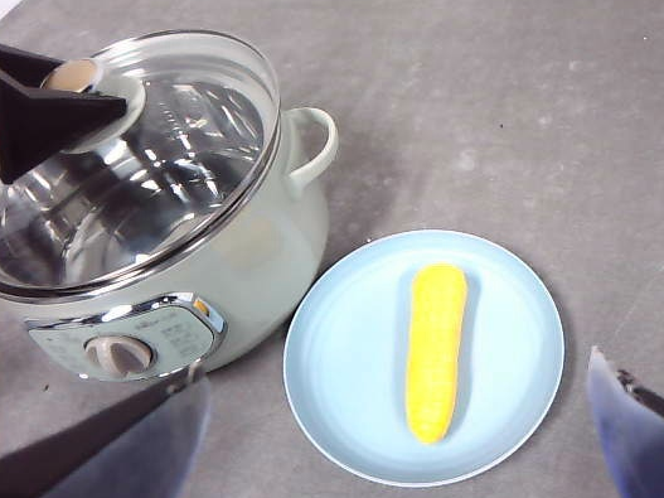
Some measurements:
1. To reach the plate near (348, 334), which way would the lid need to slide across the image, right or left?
Right.
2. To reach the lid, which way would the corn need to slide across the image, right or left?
Left.
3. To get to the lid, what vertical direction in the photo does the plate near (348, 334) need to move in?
Up.
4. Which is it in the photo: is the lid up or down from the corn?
Up.
